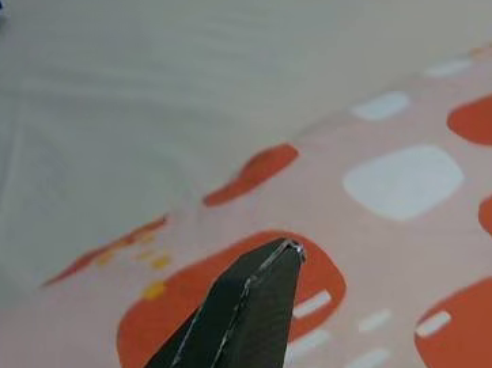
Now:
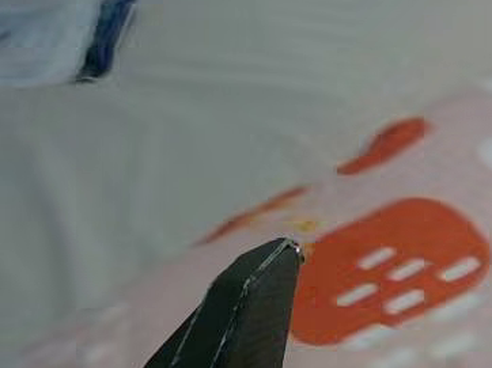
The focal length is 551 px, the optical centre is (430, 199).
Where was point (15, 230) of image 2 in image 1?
out of view
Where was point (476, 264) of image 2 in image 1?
[329, 298]
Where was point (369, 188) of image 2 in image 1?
[229, 220]
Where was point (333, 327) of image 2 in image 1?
out of view
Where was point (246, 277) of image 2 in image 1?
on the gripper
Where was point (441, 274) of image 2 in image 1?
[293, 311]
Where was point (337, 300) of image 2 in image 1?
hidden
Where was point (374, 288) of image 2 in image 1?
hidden
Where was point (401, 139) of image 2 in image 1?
[268, 167]
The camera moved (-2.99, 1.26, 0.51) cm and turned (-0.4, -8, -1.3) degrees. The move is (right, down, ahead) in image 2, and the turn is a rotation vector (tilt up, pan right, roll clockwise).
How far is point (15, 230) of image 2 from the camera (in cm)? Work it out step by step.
Match in image 1: out of view, so can't triangulate
Estimated depth ≈ 49.2 cm
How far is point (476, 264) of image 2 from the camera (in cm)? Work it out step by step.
Match in image 1: (329, 298)
Lens distortion: small
Corrected for the turn = (329, 298) rotated by (0.4, 8, 1.3) degrees = (405, 291)
Parallax in x = 405 - 476 = -71 px
Pixels from centre = 405 - 430 = -25 px
Depth = (focal length × move right - pixels from centre × move ahead) / parallax = (551 × (-2.99) - (-25) × 0.51) / (-71) = (-1647.49 - (-12.75)) / (-71) = -1634.74 / (-71) = 23.0 cm
